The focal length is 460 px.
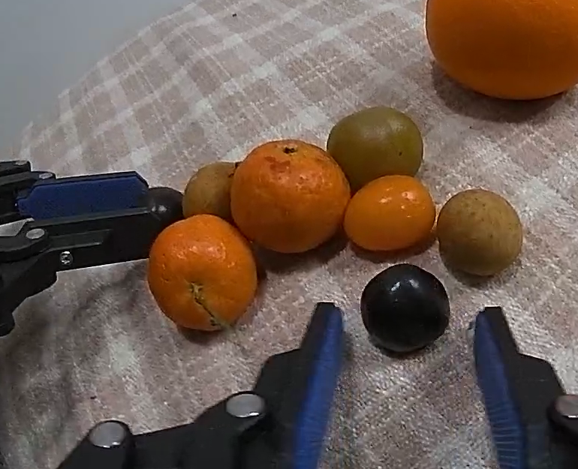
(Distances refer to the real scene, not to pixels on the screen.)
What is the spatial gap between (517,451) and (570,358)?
0.057m

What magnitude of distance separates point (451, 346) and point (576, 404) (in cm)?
5.5

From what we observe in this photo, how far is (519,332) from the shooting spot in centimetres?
11.8

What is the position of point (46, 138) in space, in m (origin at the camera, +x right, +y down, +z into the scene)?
(-0.170, -0.060, 0.282)

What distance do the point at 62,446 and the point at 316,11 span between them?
10.02 inches

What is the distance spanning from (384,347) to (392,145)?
6.6 centimetres

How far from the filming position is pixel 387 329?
0.119 meters

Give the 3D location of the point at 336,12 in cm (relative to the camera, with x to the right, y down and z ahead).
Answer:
(2.2, -12.6, 24.1)

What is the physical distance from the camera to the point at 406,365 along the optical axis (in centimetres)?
12.4

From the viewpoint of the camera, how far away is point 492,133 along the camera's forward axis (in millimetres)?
160

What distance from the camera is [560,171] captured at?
140 millimetres

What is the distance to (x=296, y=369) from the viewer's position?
9.4 centimetres

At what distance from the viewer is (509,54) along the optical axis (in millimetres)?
138

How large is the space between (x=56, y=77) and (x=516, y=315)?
35.5 cm

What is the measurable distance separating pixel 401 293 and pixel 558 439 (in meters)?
0.058

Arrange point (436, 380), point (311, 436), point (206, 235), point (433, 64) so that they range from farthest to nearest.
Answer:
point (433, 64), point (206, 235), point (436, 380), point (311, 436)

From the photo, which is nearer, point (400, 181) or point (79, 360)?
point (400, 181)

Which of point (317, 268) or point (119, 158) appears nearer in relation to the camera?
point (317, 268)

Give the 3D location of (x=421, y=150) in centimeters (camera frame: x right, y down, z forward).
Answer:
(4.6, -2.9, 15.4)

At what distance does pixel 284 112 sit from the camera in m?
0.204

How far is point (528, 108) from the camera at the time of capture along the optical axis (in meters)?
0.160

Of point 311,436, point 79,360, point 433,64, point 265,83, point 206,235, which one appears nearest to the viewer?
point 311,436

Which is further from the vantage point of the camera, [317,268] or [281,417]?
[317,268]
